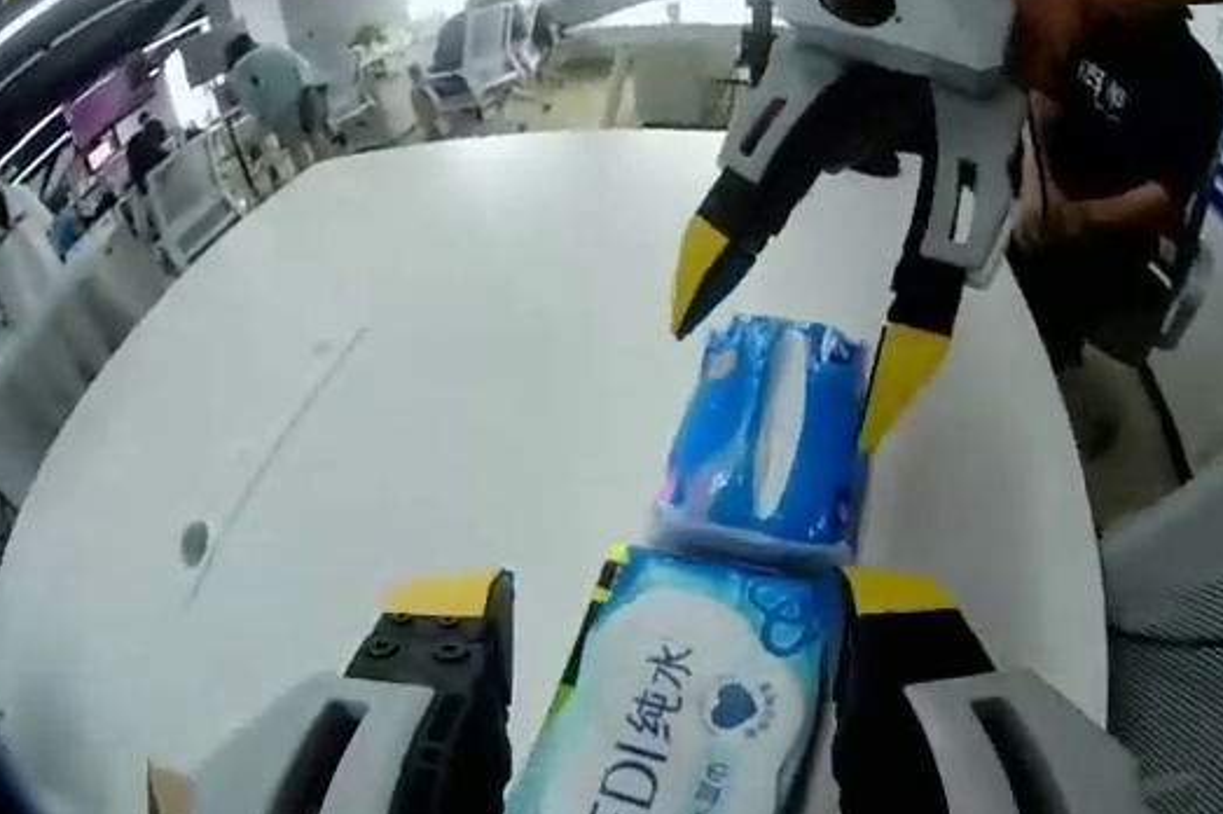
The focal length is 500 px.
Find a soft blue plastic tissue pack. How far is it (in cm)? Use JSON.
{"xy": [763, 483], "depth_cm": 19.6}
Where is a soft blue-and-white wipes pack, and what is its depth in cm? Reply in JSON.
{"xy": [665, 763], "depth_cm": 11.5}
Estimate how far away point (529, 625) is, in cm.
21.1
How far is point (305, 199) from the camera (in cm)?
66.9
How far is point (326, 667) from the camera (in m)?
0.185
